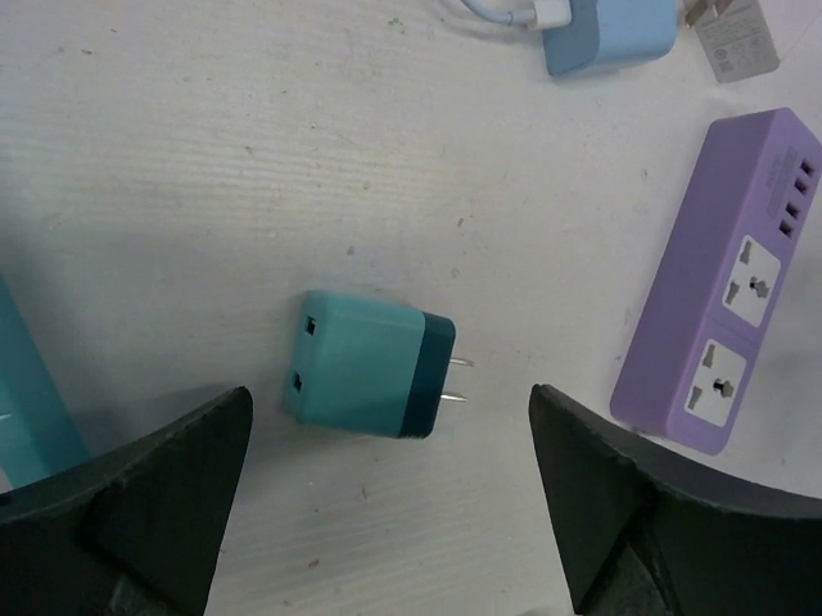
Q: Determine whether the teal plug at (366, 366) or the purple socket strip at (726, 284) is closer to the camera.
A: teal plug
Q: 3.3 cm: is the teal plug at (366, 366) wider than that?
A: yes
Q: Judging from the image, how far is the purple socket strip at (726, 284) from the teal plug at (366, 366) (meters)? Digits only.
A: 0.167
